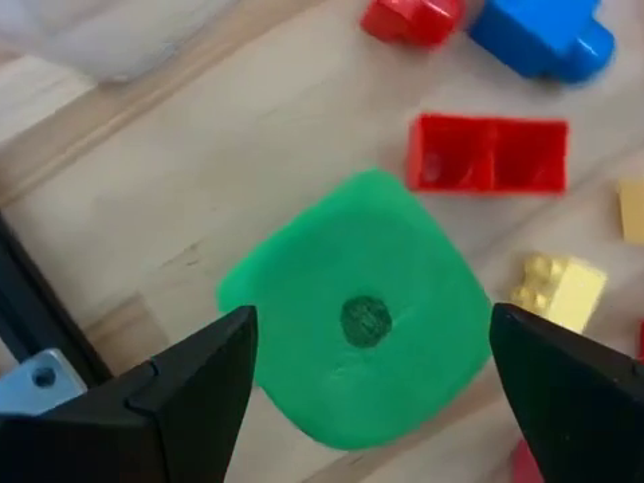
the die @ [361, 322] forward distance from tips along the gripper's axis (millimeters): 25
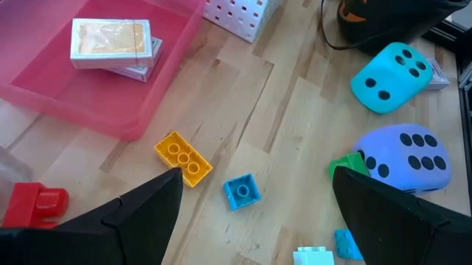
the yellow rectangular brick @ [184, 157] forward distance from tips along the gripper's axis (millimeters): 155
